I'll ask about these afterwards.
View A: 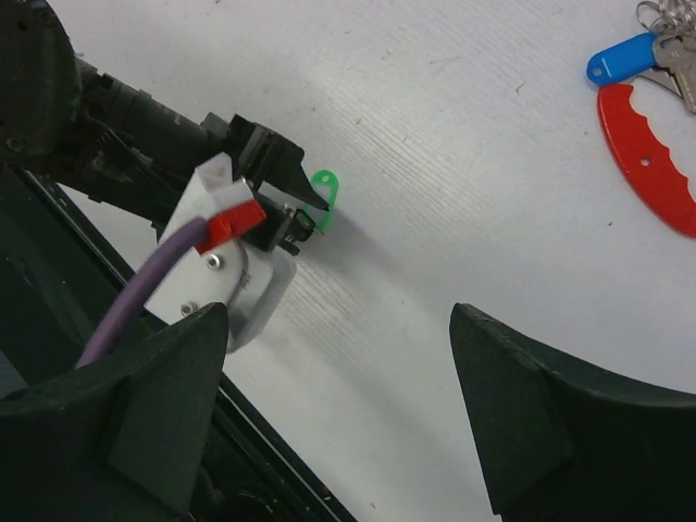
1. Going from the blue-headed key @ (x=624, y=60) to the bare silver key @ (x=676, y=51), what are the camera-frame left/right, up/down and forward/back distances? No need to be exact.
3 cm right, 0 cm up and 0 cm back.
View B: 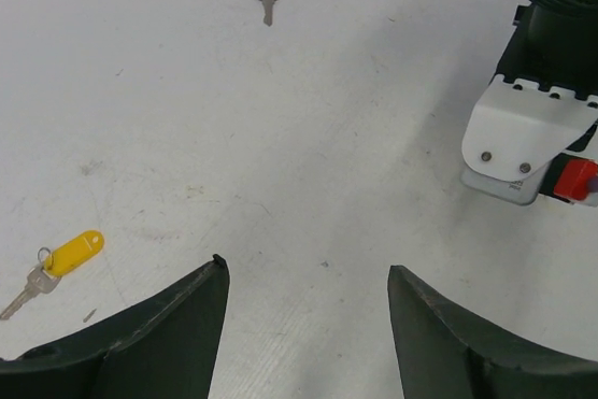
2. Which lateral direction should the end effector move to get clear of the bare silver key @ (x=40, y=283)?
Right.
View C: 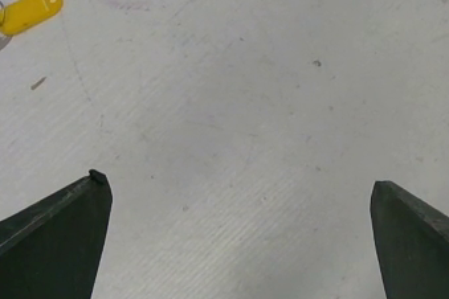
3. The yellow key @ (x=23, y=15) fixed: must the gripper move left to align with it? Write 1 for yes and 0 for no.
1
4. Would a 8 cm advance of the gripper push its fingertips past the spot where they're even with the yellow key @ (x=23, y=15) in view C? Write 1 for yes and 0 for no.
0
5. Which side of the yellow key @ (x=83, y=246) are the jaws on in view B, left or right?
Right.
